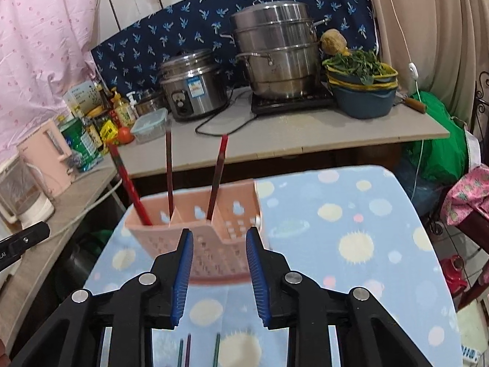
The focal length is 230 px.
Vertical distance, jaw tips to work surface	21.7 cm.
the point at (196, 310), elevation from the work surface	0.0 cm.
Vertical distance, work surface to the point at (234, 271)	3.1 cm.
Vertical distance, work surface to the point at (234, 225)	7.0 cm.
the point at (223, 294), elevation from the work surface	0.0 cm.
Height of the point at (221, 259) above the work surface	6.6 cm.
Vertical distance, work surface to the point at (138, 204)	14.1 cm.
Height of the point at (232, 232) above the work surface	5.6 cm.
